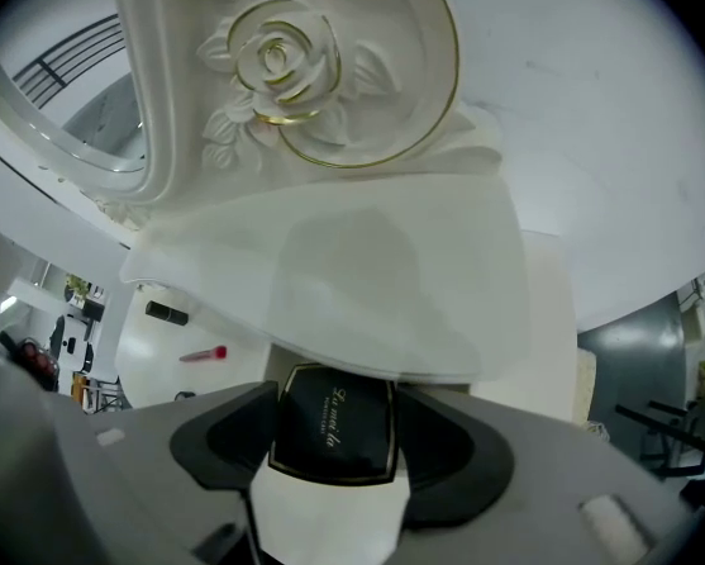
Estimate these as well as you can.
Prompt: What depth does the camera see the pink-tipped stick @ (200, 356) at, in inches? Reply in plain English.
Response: The pink-tipped stick @ (200, 356) appears at a camera distance of 9 inches.

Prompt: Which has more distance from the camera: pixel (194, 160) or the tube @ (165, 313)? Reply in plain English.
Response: Of the tube @ (165, 313) and pixel (194, 160), the one farther from the camera is the tube @ (165, 313).

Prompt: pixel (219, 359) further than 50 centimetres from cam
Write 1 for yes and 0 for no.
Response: 0

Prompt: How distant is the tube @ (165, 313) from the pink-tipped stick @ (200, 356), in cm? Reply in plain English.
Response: The direct distance between the pink-tipped stick @ (200, 356) and the tube @ (165, 313) works out to 10 centimetres.

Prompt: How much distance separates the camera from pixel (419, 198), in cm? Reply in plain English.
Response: Pixel (419, 198) sits 13 centimetres from the camera.

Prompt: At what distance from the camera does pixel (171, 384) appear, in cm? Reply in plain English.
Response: Pixel (171, 384) lies at roughly 23 centimetres from the camera.

